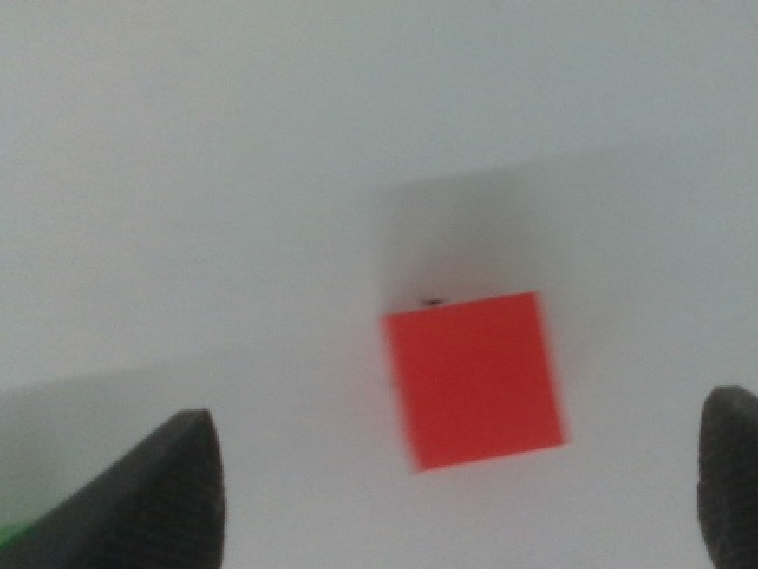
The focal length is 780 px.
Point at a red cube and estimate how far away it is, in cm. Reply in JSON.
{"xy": [470, 359], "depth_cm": 24.6}
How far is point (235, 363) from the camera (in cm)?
28.0
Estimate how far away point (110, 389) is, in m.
0.275
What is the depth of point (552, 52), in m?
0.300
